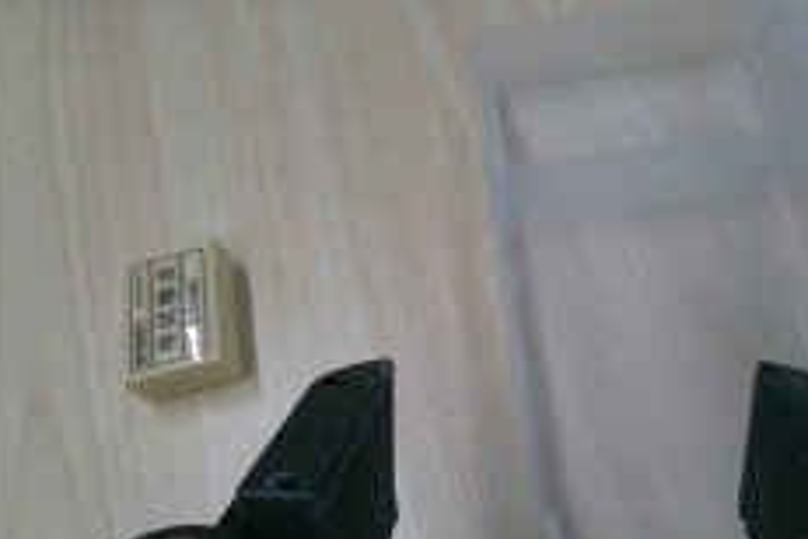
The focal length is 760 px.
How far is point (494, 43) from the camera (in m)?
0.193
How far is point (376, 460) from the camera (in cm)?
9.1
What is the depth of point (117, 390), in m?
0.174
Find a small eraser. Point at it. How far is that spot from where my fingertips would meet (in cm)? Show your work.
Where the fingertips would meet: at (555, 404), depth ≈ 11.2 cm
Small eraser: at (183, 358), depth ≈ 16.1 cm
Ahead = object depth - fingertip depth = 16.1 - 11.2 = 4.9 cm
Right of the fingertips ≈ -7.5 cm
Down from the fingertips ≈ -0.7 cm
Straight-line distance = √(ahead² + right² + down²) = √(4.9² + (-7.5)² + (-0.7)²) = 9.0 cm
